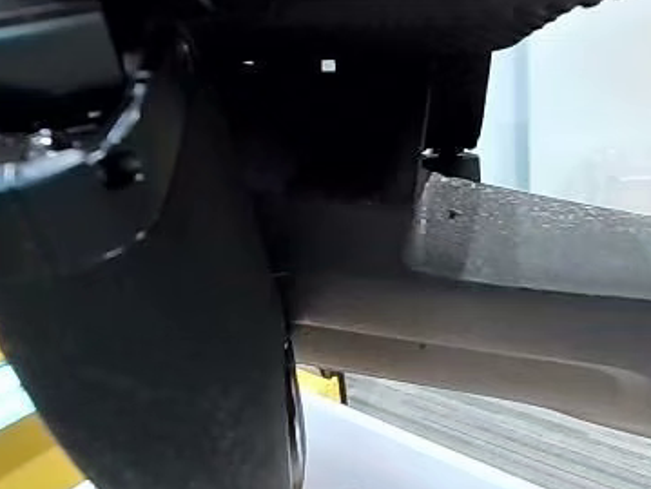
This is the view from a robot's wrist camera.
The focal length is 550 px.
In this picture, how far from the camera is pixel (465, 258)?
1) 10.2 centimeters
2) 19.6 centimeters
1
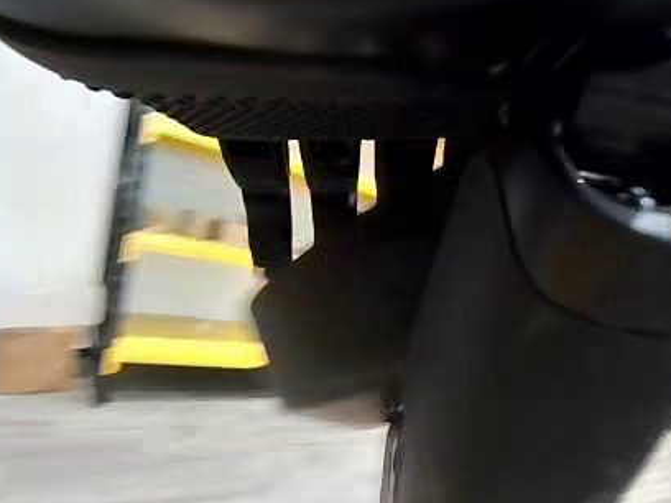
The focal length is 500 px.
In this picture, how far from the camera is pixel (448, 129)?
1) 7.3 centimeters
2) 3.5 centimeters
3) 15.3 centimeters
1
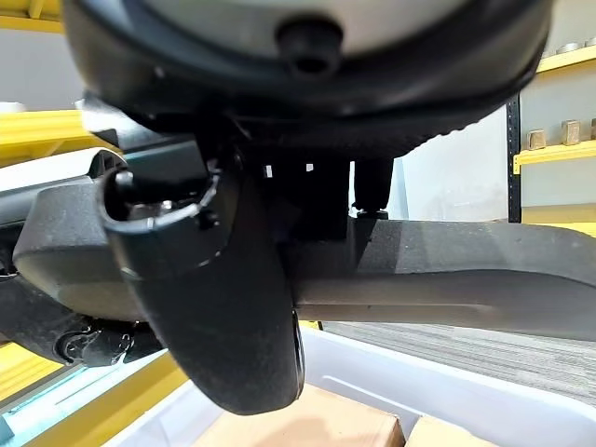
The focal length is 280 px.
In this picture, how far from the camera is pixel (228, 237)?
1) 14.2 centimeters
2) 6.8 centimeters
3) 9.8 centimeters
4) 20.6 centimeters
2
